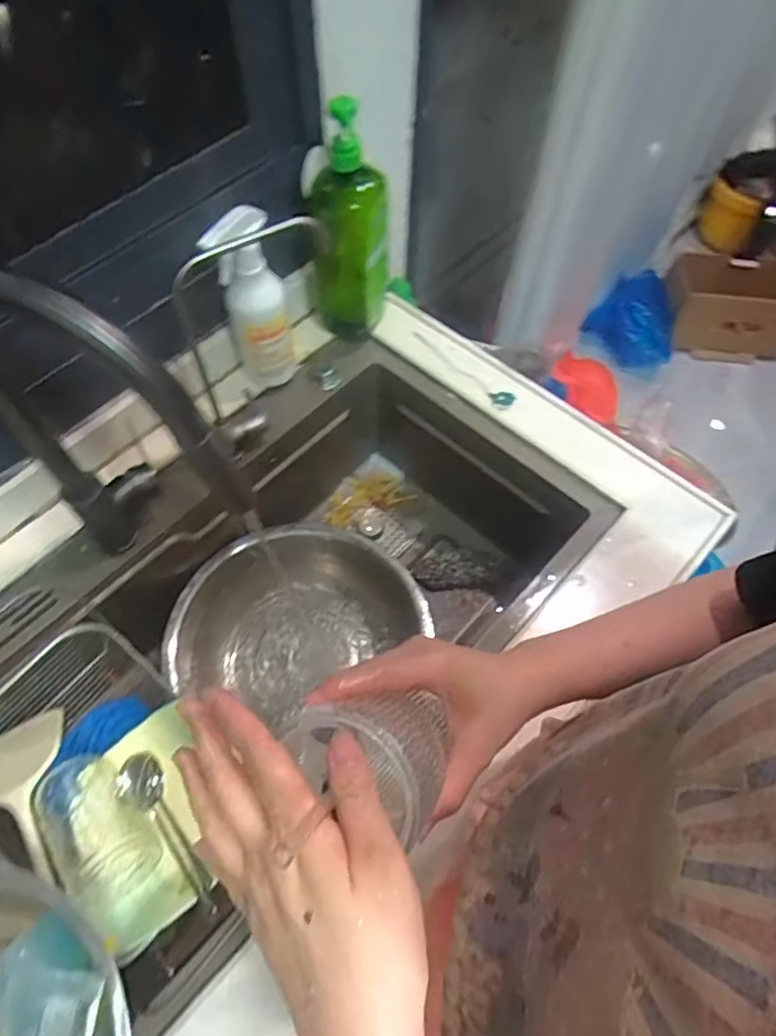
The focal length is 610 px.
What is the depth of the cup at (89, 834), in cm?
59.3
